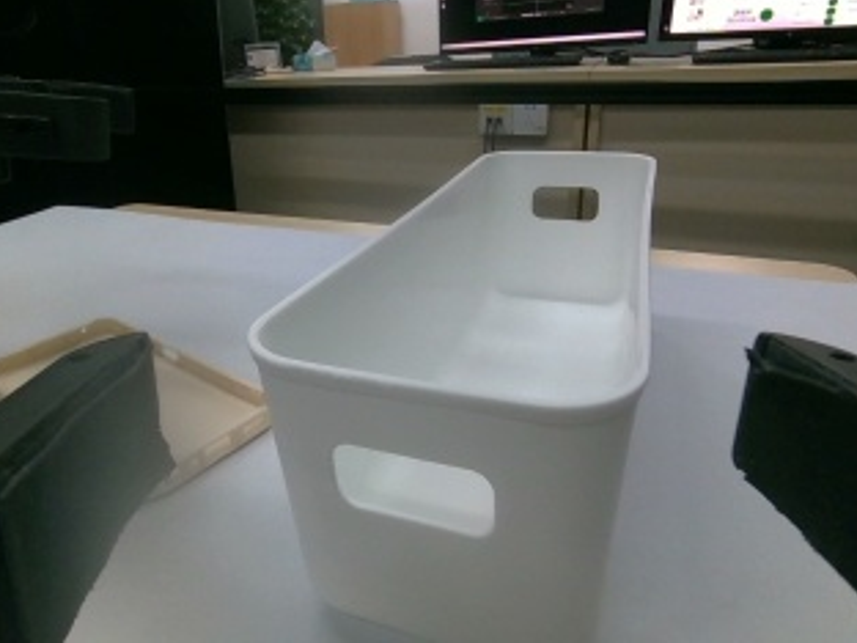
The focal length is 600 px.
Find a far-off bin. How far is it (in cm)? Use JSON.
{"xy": [451, 361], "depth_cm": 32.6}
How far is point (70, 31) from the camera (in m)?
1.440
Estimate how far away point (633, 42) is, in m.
1.604
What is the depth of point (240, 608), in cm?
19.6
